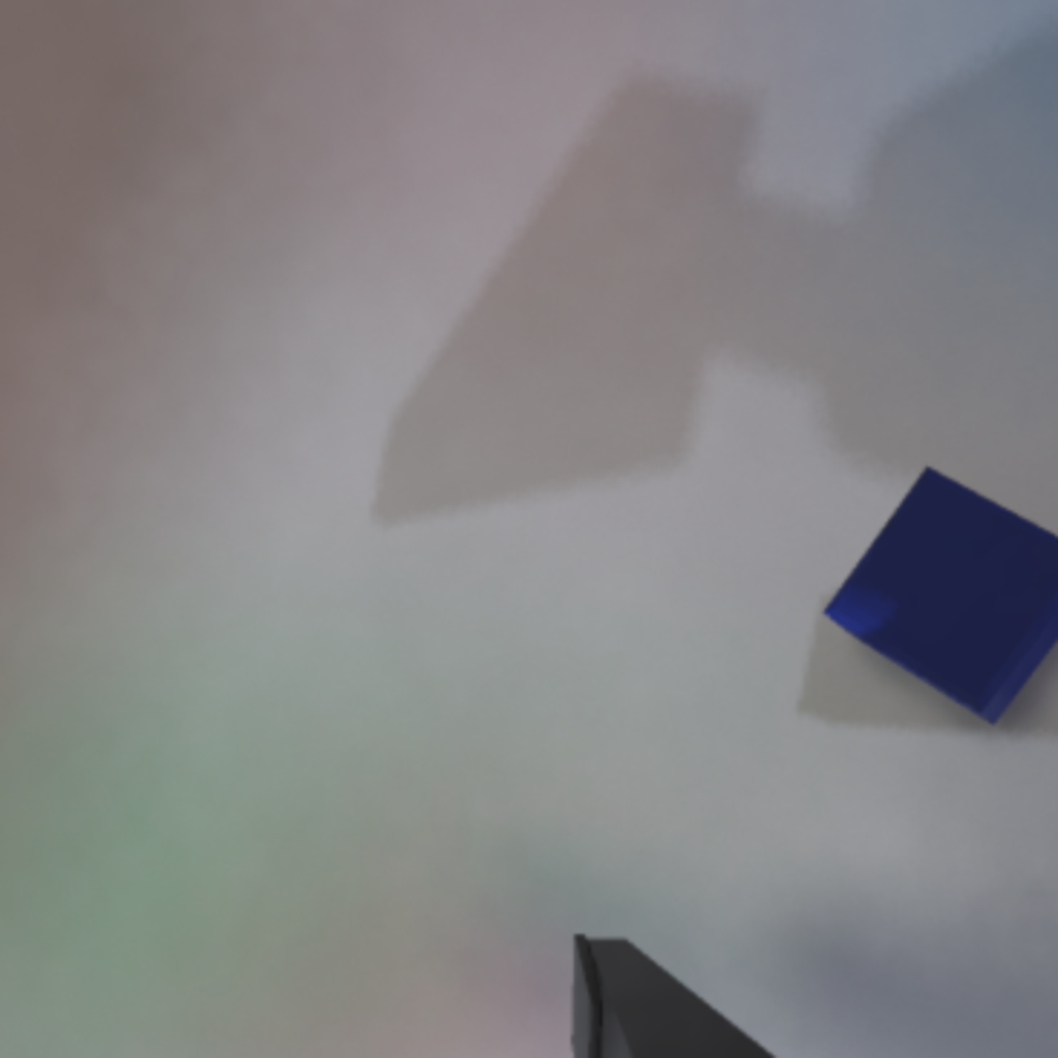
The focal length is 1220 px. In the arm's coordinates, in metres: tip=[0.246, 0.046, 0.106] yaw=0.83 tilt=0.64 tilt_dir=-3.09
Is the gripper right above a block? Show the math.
Block: pixel (964, 592)
Spot straight below the gripper: (464, 938)
Offset right in the image: about 0.081 m
Offset up in the image: about 0.046 m
Image right, in the arm's axes = (cos(yaw), sin(yaw)) = (cos(0.83), sin(0.83)) = (0.675, 0.738)
Image up, in the arm's axes = (-sin(yaw), cos(yaw)) = (-0.738, 0.675)
Move = offset right * image right + offset up * image up = 0.081 * (0.675, 0.738) + 0.046 * (-0.738, 0.675) = (0.021, 0.091) m
New position = tip + move = (0.246, 0.046) + (0.021, 0.091) = (0.267, 0.137) m
Length of the move = sqrt(0.021^2 + 0.091^2) = 0.093 m
Lined up (within 0.02 m)? 0.093 >= 0.02, so no
